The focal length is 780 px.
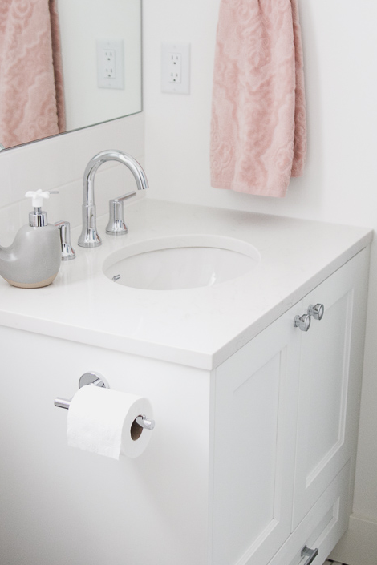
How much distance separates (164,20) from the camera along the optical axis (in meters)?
1.91

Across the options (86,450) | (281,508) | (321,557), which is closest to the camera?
(86,450)

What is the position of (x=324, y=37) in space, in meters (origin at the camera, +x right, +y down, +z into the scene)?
(0.30, -0.55, 1.75)

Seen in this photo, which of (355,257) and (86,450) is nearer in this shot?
(86,450)

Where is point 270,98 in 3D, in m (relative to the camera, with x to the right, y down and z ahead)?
(0.19, -0.42, 1.76)

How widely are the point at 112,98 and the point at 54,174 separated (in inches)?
11.4

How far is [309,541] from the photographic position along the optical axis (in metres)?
1.79

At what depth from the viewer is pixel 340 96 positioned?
1.77 m

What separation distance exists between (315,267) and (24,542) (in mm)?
777

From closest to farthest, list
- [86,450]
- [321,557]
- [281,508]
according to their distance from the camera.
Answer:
[86,450] < [281,508] < [321,557]

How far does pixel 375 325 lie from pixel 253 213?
404mm

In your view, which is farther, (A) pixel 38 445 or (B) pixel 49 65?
(B) pixel 49 65

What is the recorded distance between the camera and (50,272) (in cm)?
141

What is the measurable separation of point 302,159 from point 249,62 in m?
0.25

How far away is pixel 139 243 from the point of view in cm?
171

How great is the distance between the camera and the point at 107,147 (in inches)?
74.0

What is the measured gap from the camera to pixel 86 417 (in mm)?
1173

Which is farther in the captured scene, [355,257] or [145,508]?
[355,257]

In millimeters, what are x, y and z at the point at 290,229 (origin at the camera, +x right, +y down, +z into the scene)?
(236, -122, 1809)

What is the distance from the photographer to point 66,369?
4.31 feet

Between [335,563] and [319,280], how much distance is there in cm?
93

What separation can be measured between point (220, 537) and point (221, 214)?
0.86 meters

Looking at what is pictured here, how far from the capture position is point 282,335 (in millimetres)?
1428
